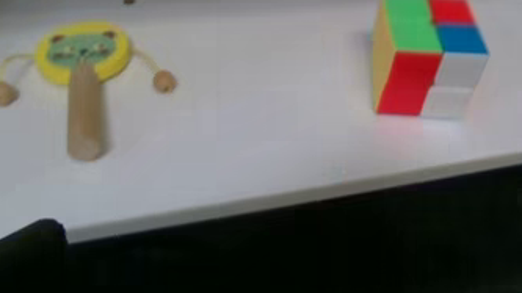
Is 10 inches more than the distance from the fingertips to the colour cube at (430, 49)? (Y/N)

Y

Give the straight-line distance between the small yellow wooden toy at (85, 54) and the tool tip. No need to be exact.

It's 23 centimetres.

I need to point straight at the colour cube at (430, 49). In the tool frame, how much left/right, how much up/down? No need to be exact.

You'd move 6 centimetres right and 4 centimetres down.

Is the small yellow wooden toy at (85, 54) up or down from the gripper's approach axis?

You'd move down.

